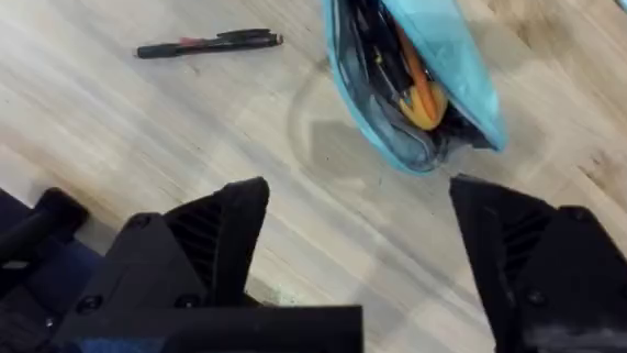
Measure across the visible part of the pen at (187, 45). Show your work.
Real size ~ 13.3 cm
Edge pixels: (136, 51), (281, 35)
Apparent size = sqrt((281 - 136)**2 + (51 - 35)**2) = 146 px
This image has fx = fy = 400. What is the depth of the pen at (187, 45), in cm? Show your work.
Depth = focal length * real size / apparent size = 400 * 13.3 / 146 = 36.4 cm
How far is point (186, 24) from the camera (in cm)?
36.0
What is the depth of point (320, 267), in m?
0.434
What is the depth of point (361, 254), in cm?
42.6
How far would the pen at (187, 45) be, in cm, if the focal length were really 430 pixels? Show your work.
Depth = focal length * real size / apparent size = 430 * 13.3 / 146 = 39.2 cm
